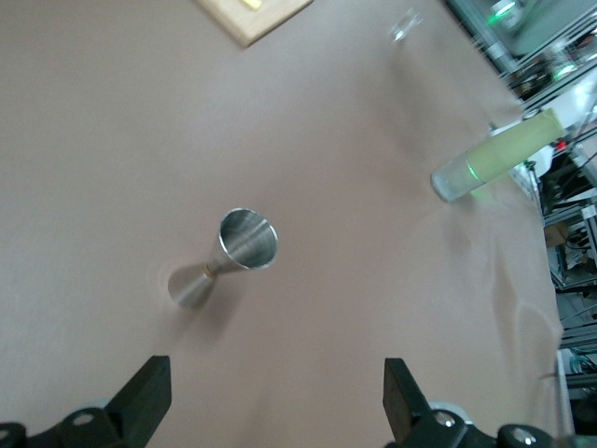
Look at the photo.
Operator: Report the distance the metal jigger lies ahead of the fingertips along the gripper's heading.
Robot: about 127 millimeters
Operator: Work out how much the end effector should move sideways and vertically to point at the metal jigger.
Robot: left 34 millimeters, then up 38 millimeters
